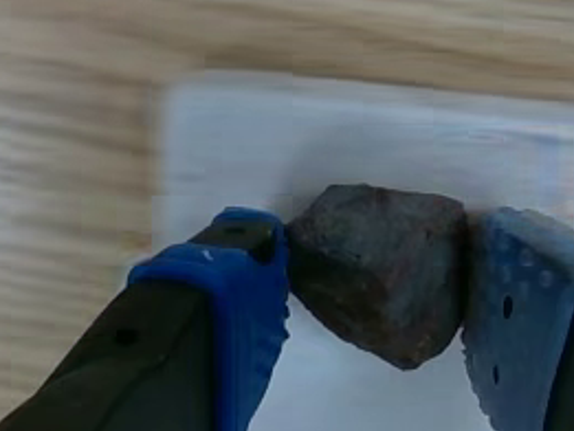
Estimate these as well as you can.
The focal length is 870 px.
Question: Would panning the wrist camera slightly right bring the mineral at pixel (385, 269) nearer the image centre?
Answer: Yes

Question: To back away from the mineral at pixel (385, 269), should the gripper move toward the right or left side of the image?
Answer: Left

